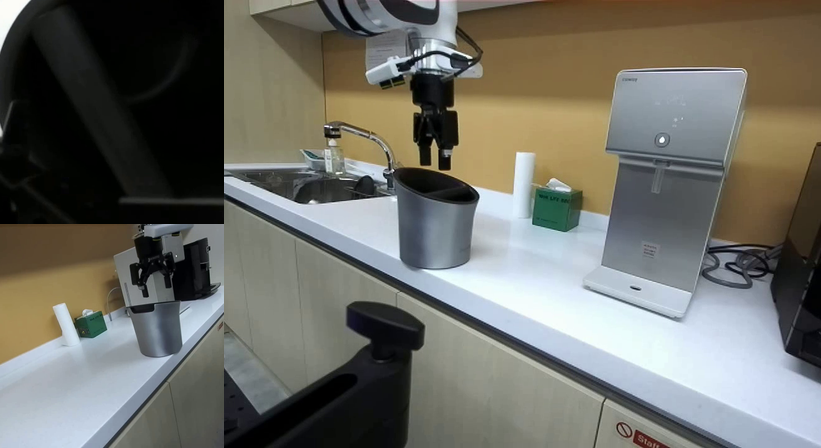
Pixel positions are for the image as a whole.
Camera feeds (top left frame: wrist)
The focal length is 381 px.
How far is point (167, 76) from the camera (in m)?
0.344
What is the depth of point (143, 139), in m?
0.216
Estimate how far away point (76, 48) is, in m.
0.196
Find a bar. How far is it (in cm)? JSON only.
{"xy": [99, 101], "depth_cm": 20.3}
